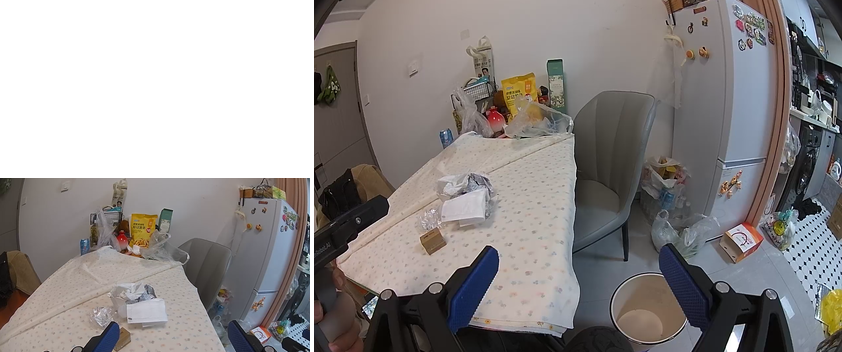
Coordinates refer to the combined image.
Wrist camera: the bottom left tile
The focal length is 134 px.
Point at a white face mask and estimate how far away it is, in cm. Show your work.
Pixel: (147, 314)
Edge pixels: (126, 316), (165, 309)
Apparent span = √((165 − 126)² + (316 − 309)²) = 40 px
True span ≈ 9.6 cm
Distance = focal length × true span ÷ apparent span = 134 × 9.6 ÷ 40 = 32.2 cm
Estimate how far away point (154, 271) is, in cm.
62.4
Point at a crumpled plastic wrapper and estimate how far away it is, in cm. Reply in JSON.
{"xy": [99, 317], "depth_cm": 30.0}
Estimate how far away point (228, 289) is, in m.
1.409
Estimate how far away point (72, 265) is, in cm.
56.8
